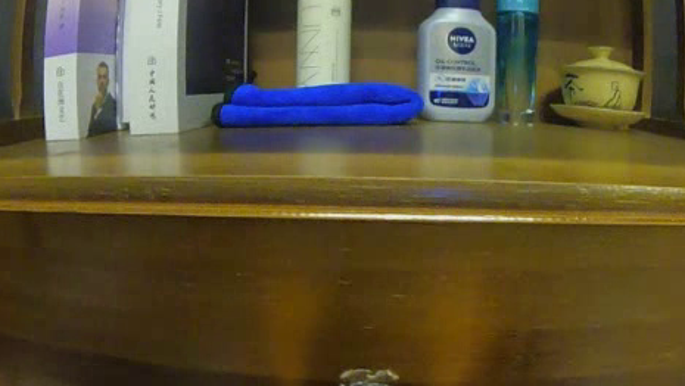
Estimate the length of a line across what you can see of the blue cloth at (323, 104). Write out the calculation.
True size ~ 13.2 cm
Opposite edges: (217, 106), (420, 103)
Apparent size = sqrt((420 - 217)**2 + (106 - 103)**2) = 203 px
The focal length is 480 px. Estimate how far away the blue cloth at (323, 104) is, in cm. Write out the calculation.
Depth = focal length * true size / apparent size = 480 * 13.2 / 203 = 31.2 cm
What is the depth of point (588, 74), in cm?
35.6
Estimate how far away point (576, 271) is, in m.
0.129
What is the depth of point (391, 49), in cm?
43.5
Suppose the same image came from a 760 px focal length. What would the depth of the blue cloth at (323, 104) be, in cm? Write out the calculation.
Depth = focal length * true size / apparent size = 760 * 13.2 / 203 = 49.4 cm
